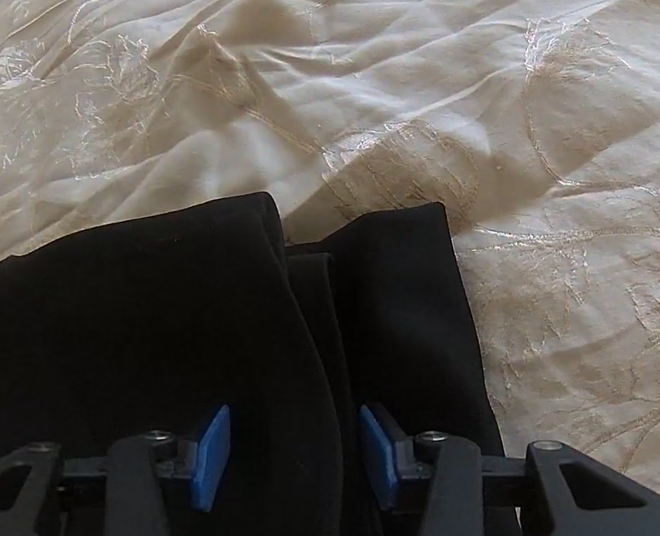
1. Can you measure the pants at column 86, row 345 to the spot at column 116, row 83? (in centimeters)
The distance is about 16.8 centimeters.
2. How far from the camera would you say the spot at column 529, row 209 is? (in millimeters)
I'd estimate 176 millimeters.
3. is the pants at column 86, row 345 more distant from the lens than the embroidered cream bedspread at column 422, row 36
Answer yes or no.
no
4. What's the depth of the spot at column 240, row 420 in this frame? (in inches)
5.6 inches or so.
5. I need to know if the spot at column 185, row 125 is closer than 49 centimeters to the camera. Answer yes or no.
yes
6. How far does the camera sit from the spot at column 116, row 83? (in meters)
Its depth is about 0.258 meters.
